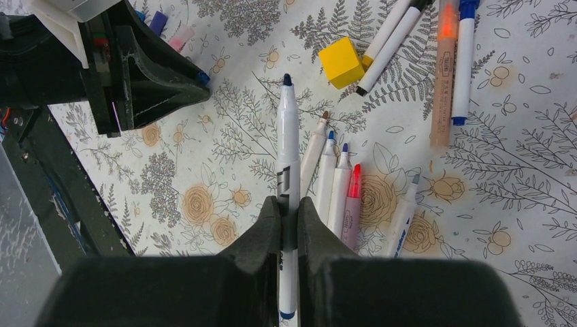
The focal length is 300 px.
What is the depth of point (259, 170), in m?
0.272
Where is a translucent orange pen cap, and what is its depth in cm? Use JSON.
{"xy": [450, 25], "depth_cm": 20.1}
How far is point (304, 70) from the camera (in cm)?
25.7
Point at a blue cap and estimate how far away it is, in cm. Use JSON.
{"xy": [457, 119], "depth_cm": 19.8}
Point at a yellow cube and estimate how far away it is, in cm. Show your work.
Location: (339, 57)
Edge pixels: (332, 44), (350, 83)
Size in pixels = sqrt((350 - 332)**2 + (83 - 44)**2) = 43 px
True size ~ 3.2 cm
Depth = focal length * true size / size in pixels = 300 * 3.2 / 43 = 22.3 cm
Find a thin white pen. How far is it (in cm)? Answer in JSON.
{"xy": [287, 112], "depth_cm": 11.7}
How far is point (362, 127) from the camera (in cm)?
23.3
